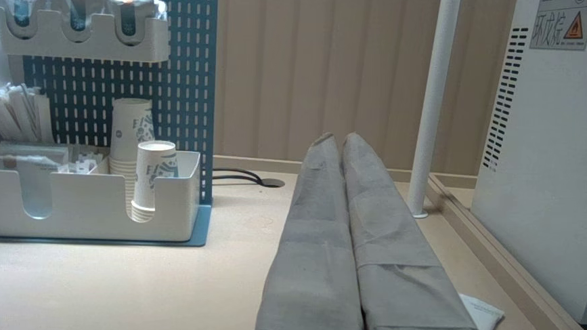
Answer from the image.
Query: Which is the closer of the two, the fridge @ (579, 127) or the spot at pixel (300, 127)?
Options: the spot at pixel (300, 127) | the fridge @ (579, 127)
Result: the fridge @ (579, 127)
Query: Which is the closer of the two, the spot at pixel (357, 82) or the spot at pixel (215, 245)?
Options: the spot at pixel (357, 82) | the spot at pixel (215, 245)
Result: the spot at pixel (215, 245)
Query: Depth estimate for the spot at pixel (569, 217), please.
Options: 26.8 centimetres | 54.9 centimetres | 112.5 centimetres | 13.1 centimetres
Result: 54.9 centimetres
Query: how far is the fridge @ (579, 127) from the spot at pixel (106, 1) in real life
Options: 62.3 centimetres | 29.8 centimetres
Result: 62.3 centimetres
